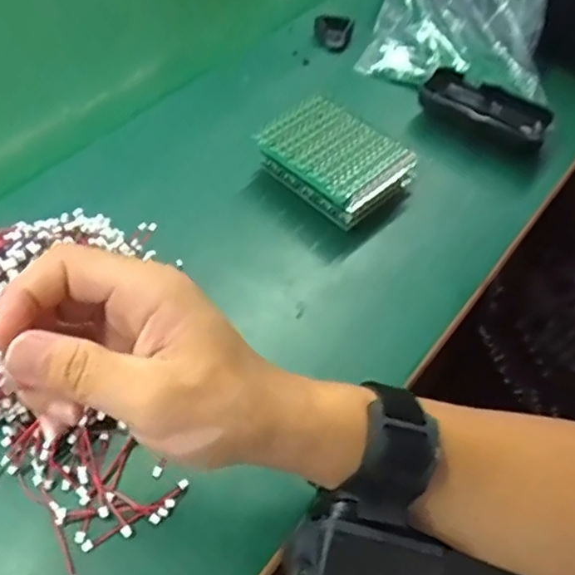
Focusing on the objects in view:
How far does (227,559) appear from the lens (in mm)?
315

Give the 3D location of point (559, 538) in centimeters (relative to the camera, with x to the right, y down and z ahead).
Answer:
(13.5, 12.4, 30.6)

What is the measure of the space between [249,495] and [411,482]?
0.10 metres

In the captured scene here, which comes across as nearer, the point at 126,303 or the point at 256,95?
the point at 126,303

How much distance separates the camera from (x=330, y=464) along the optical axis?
0.26m

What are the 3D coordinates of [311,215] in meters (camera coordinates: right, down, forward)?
(0.018, -0.053, 0.464)

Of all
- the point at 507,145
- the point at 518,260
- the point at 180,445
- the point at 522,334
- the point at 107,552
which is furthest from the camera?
the point at 518,260

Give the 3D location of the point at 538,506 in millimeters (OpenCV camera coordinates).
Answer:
(122, 106, 300)

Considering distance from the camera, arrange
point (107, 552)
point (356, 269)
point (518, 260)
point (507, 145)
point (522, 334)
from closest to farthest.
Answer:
point (107, 552) → point (356, 269) → point (507, 145) → point (522, 334) → point (518, 260)

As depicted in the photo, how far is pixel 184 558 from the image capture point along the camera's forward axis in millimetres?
312

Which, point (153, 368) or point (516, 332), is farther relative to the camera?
point (516, 332)

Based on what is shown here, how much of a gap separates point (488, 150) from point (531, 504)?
0.30 m

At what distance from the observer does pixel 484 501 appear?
0.29 m

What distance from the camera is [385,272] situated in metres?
0.44

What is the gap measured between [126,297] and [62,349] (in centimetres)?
2.9

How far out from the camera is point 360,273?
16.99 inches

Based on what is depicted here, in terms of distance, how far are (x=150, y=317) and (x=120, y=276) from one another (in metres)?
0.02

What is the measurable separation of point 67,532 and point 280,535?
0.348ft

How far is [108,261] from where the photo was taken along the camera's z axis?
235mm

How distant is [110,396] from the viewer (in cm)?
22.2

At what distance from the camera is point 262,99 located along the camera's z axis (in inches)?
24.02

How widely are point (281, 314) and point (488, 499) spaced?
16.8cm

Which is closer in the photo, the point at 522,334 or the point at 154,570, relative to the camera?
the point at 154,570
